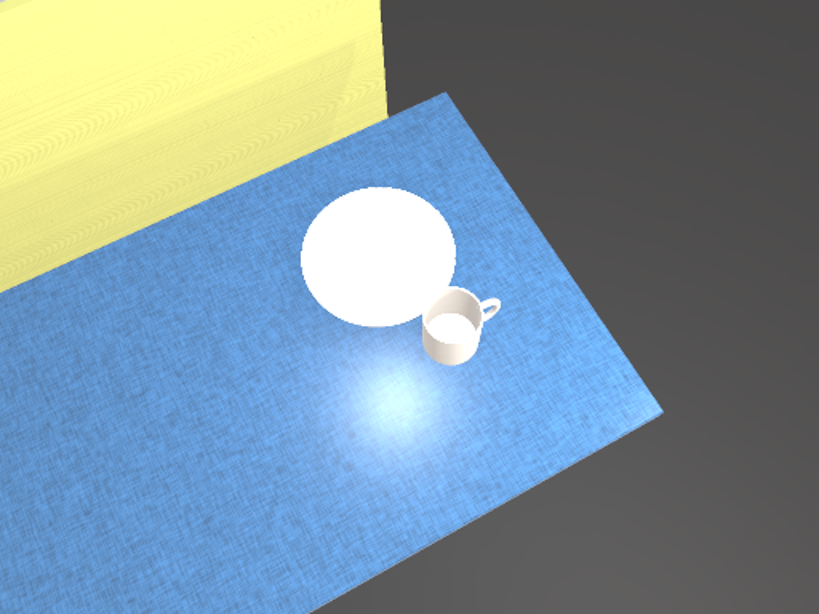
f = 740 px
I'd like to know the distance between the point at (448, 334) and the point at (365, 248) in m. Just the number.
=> 0.194
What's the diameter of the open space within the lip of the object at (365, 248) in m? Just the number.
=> 0.238
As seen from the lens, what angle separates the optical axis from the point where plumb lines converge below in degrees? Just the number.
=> 22
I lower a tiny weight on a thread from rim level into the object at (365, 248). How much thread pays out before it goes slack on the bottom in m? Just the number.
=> 0.015
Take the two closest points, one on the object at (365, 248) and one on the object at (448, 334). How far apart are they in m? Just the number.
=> 0.010
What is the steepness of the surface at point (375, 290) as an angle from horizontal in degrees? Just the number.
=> 0
